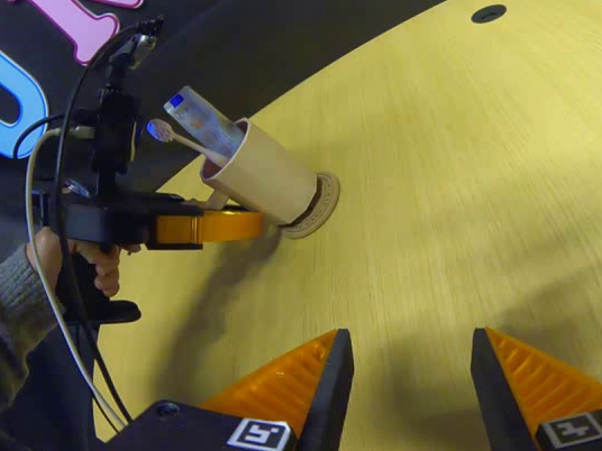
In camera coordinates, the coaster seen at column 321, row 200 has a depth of 36 centimetres.
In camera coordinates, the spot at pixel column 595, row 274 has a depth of 15 centimetres.
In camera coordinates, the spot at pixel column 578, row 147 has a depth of 19 centimetres.
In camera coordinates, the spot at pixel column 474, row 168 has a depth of 25 centimetres.
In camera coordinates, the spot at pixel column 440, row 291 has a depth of 22 centimetres.
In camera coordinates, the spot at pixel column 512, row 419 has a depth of 8 centimetres.
